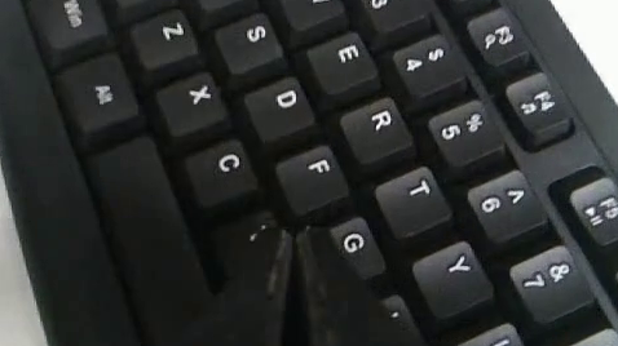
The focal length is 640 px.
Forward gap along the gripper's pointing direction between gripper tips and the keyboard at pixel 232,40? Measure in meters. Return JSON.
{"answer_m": 0.058}

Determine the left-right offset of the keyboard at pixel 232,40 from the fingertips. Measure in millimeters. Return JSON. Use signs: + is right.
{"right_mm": -14}

